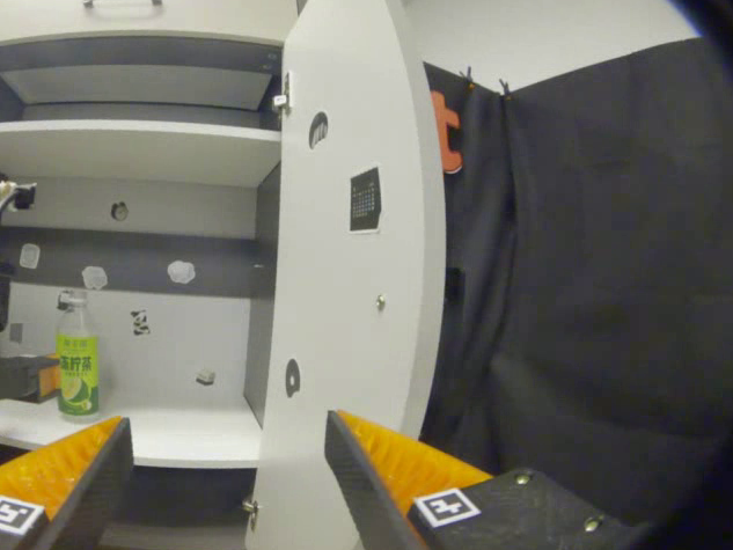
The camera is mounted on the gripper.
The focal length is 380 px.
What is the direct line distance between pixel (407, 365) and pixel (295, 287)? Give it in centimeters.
20.0
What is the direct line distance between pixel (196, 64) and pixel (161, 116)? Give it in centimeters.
20.7
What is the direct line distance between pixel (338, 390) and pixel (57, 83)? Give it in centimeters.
71.5
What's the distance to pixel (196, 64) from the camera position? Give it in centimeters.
45.8
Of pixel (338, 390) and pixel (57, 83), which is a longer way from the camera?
pixel (57, 83)
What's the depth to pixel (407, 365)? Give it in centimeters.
19.0
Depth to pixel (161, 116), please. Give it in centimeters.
60.2
